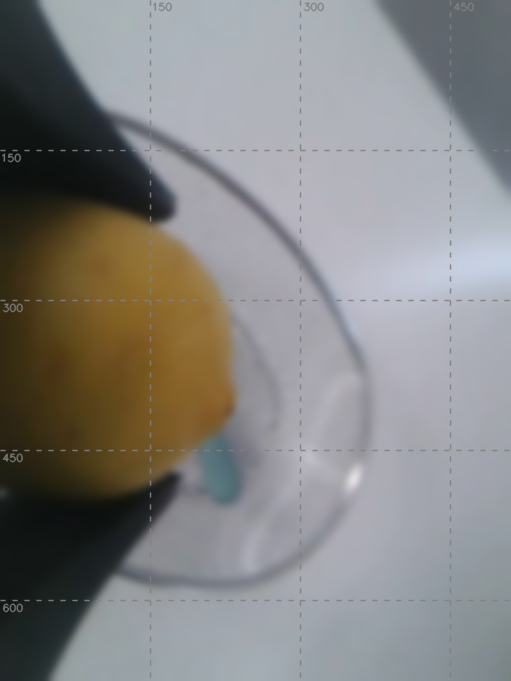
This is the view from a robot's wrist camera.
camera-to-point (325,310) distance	342 millimetres
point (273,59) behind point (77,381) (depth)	322 millimetres
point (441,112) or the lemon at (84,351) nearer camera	the lemon at (84,351)
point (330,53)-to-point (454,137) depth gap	68 millimetres
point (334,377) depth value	346 millimetres
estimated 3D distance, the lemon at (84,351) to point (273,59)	388 millimetres
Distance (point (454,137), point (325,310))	267 millimetres
